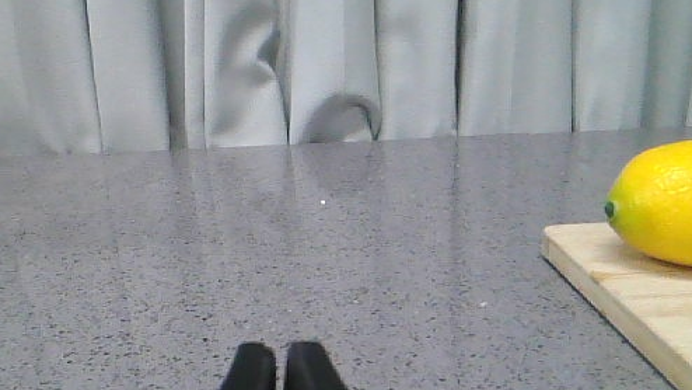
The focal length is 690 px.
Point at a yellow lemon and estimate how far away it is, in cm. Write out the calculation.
Position in the image: (667, 201)
Edges: (666, 145), (666, 260)
Apparent span = 260 - 145 = 115 px
True span ≈ 5.8 cm
Distance = focal length * true span / apparent span = 690 * 5.8 / 115 = 34.8 cm
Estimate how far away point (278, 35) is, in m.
0.73
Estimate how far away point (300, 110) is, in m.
0.72
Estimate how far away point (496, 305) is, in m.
0.36
